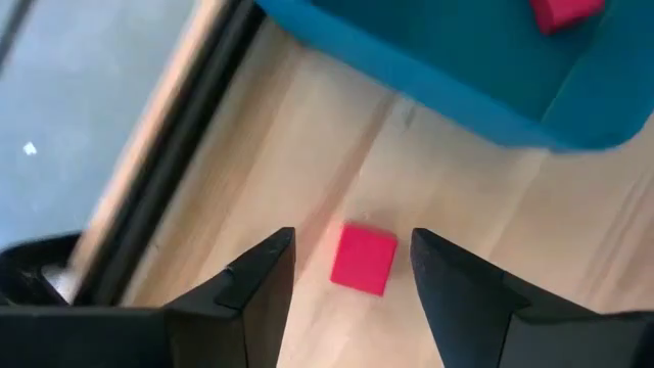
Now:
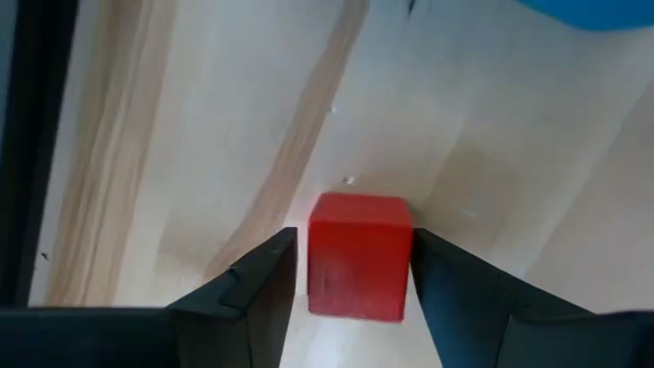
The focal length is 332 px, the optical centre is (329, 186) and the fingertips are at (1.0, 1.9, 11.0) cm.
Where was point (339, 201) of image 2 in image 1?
[360, 224]
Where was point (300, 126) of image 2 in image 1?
[340, 179]
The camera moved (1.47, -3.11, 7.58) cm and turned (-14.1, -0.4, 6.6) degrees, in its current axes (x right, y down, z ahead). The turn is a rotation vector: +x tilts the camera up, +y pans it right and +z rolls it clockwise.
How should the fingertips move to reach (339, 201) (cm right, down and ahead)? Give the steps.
In image 1: (360, 224)
Lens distortion: small
Without the rotation = (360, 224) rotated by (14.1, 0.4, -6.6) degrees = (362, 138)
Disparity in y = 138 - 201 = -63 px
Pixels from centre = 138 - 186 = -48 px
Depth = (focal length × move down - pixels from centre × move ahead) / disparity = (332 × (-3.11) - (-48) × 7.58) / (-63) = (-1032.52 - (-363.84)) / (-63) = -668.68 / (-63) = 10.6 cm
Right of the camera = (x - centre x) × depth / focal length = (339 - 329) × 10.6 / 332 = 0.3 cm
Down from the camera = (y - centre y) × depth / focal length = (201 - 186) × 10.6 / 332 = 0.5 cm
Offset = (right, down, depth) - fingertips = (0.3, 0.5, 10.6) - (1.0, 1.9, 11.0) = (-0.7, -1.4, -0.4) cm
If I closed now, would that point be between the fingertips? maybe
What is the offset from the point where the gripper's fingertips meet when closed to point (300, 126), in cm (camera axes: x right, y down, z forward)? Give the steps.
In image 1: (340, 179)
Lens distortion: small
Without the rotation = (340, 179) rotated by (14.1, 0.4, -6.6) degrees = (337, 94)
Disparity in x = 337 - 300 = 37 px
Pixels from centre = 337 - 329 = 8 px
Depth = (focal length × move right - pixels from centre × move ahead) / disparity = (332 × 1.47 - 8 × 7.58) / 37 = (488.04 - 60.64) / 37 = 427.4 / 37 = 11.6 cm
Right of the camera = (x - centre x) × depth / focal length = (300 - 329) × 11.6 / 332 = -1.0 cm
Down from the camera = (y - centre y) × depth / focal length = (126 - 186) × 11.6 / 332 = -2.1 cm
Offset = (right, down, depth) - fingertips = (-1.0, -2.1, 11.6) - (1.0, 1.9, 11.0) = (-2.0, -4.0, 0.6) cm
If I closed now, would that point be between the fingertips? no
